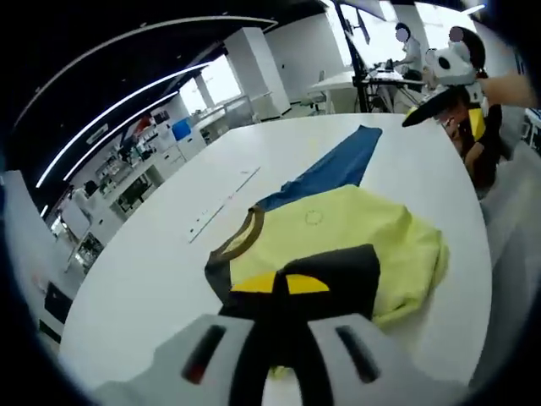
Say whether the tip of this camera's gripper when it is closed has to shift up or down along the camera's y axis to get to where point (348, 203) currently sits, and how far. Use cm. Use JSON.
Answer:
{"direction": "up", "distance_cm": 4.3}

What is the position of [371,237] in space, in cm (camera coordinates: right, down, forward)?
(12.6, 5.2, 21.4)

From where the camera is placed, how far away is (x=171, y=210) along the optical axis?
1.732 feet

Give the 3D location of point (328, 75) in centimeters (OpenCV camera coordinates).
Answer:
(138.7, -342.9, 394.9)

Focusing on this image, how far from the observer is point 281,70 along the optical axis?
439.0 centimetres

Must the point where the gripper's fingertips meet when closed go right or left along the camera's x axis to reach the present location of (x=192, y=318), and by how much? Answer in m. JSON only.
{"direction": "left", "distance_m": 0.138}

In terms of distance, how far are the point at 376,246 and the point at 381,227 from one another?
0.026 metres

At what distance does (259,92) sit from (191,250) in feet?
14.850

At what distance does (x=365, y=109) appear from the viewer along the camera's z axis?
0.804 m

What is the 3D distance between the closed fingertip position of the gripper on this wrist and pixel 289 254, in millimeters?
140

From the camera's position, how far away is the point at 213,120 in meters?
2.482

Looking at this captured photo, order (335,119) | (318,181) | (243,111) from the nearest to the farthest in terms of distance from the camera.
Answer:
1. (318,181)
2. (335,119)
3. (243,111)

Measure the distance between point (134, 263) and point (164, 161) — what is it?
1926mm

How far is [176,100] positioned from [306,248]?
8.193 metres

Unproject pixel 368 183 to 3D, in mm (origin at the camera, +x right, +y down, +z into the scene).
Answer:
(180, -30, 322)

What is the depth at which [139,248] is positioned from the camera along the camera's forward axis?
1.392 feet

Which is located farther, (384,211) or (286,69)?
(286,69)

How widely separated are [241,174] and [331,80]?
7.929 ft

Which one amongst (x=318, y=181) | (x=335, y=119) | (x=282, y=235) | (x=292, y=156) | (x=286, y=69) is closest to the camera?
(x=282, y=235)

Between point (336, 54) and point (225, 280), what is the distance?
5.354 m

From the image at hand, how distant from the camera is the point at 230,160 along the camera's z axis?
666 mm

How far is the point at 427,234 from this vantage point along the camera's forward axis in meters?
0.163

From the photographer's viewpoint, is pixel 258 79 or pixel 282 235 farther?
pixel 258 79

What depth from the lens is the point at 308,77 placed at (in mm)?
4224

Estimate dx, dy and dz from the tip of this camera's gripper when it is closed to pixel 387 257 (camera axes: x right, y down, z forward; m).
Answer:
(0.138, 0.023, 0.059)

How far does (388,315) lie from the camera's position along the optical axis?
133 millimetres

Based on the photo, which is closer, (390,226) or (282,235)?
(390,226)
